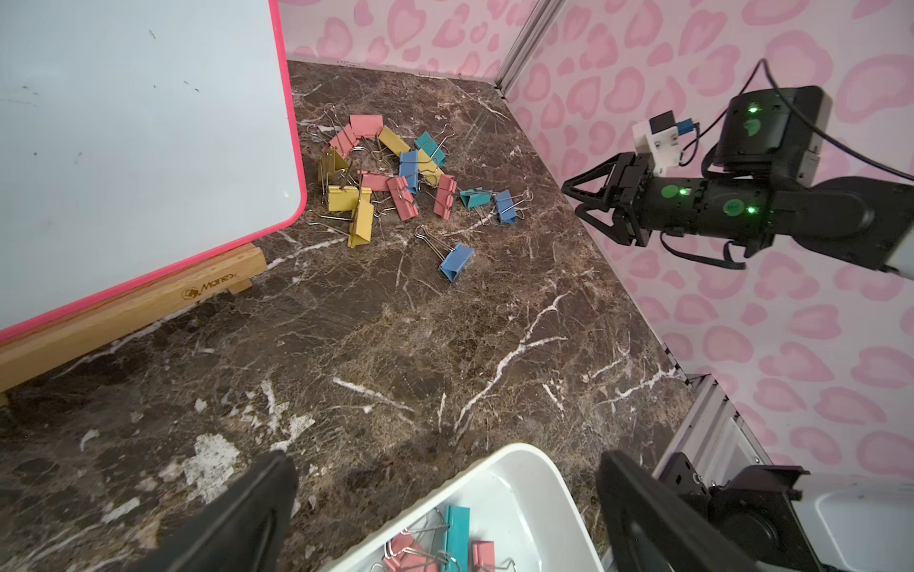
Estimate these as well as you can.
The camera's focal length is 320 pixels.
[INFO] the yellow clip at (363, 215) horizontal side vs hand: left
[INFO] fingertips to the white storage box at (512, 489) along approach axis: 0.140 m
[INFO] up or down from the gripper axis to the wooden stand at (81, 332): down
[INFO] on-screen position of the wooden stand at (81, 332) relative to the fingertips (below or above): above
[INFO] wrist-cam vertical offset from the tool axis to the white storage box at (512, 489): down by 0.233 m
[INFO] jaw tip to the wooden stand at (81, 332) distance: 0.244 m
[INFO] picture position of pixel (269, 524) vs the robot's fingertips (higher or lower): lower
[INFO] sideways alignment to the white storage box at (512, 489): right by 0.067 m
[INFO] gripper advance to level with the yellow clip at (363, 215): 0.298 m
